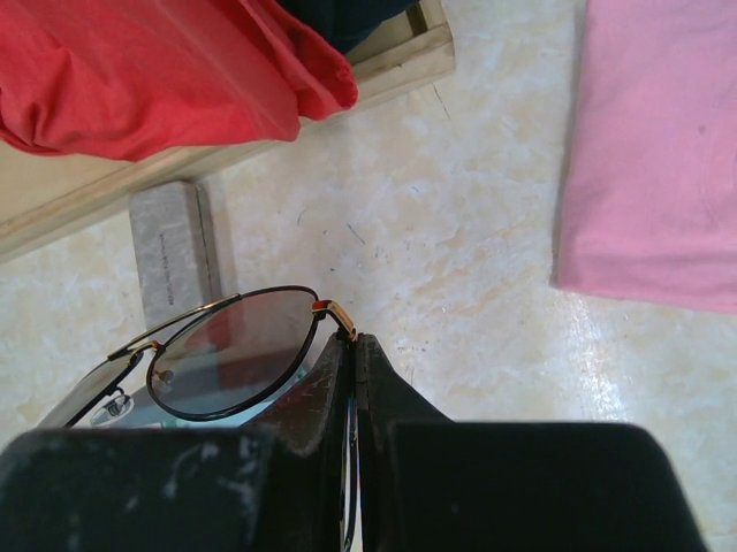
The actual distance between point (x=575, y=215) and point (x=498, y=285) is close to 8.2 cm.
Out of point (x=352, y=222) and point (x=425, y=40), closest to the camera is point (x=425, y=40).
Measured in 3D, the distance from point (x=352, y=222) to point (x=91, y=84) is 25.5 cm.
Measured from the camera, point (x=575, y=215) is 34.7 cm away.
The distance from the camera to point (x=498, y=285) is 38.2 cm.
